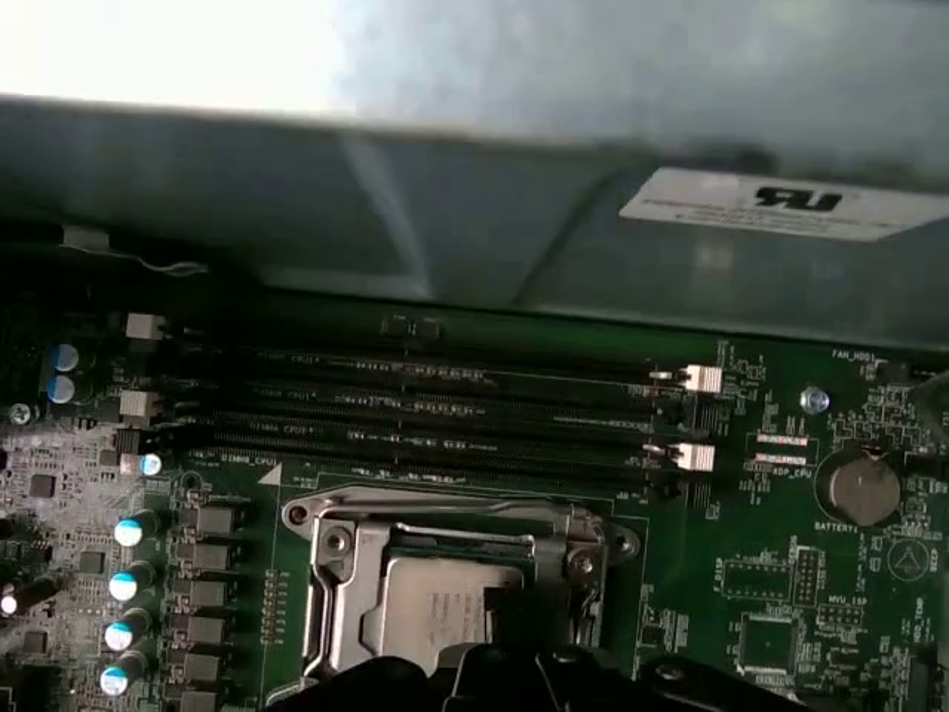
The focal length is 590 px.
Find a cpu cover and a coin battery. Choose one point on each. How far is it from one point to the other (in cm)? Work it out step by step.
Cpu cover: at (349, 586), depth ~ 16.2 cm
Coin battery: at (856, 487), depth ~ 16.4 cm
Difference across the image ~ 14.5 cm
Depth difference = 16.4 - 16.2 = 0.2 cm
Straight-line distance = sqrt(difference across the image**2 + depth difference**2) = sqrt(14.5**2 + 0.2**2) = 14.5 cm
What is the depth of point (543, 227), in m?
0.08
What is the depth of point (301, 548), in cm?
16.9
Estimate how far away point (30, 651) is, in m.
0.17
